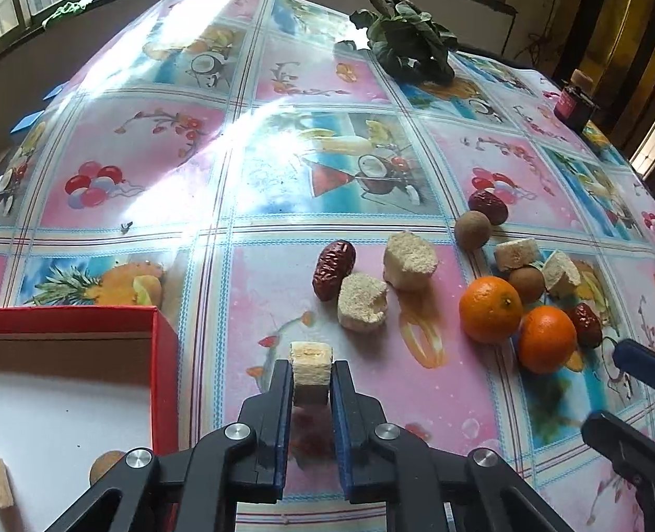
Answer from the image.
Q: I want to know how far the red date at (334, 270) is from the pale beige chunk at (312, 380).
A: 2.3 in
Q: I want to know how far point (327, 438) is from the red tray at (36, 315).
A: 5.9 in
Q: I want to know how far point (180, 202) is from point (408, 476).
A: 7.6 in
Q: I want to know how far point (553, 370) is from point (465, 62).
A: 19.5 in
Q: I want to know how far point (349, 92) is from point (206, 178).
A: 6.8 in
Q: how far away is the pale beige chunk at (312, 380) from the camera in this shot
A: 4.2 in
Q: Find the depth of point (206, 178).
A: 7.9 in
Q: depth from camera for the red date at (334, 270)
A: 6.0 in
